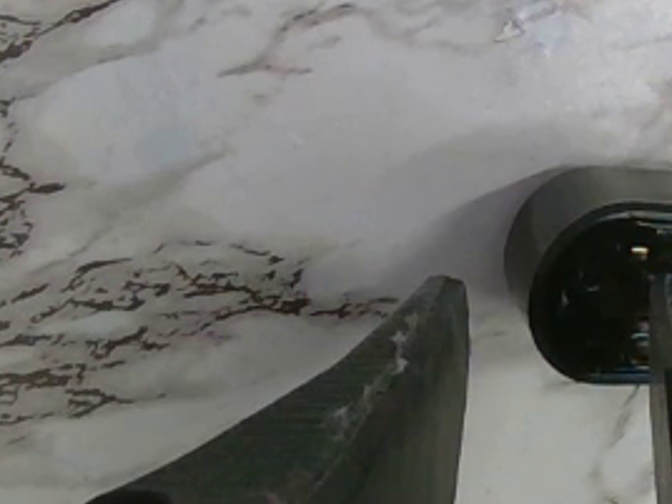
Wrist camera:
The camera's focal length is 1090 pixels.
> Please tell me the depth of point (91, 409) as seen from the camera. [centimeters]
approximately 16.8 cm
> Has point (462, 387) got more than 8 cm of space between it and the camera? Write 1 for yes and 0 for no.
1
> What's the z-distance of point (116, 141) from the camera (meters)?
approximately 0.155 m
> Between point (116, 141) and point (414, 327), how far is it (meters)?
approximately 0.055 m
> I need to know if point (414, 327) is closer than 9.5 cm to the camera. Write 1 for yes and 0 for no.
0
